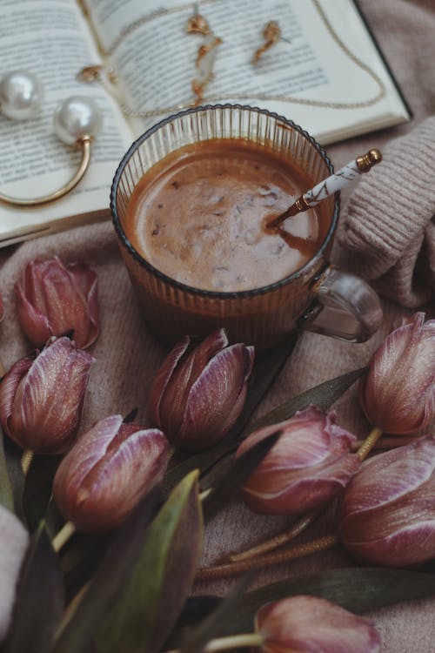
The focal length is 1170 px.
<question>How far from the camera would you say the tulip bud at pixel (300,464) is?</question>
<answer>39 cm.</answer>
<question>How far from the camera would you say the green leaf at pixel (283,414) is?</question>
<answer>44 cm.</answer>
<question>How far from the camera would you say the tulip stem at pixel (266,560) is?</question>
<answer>42 cm.</answer>
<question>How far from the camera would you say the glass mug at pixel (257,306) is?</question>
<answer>44 cm.</answer>
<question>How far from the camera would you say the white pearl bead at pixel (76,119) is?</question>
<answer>51 cm.</answer>
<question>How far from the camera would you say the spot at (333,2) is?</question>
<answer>55 cm.</answer>
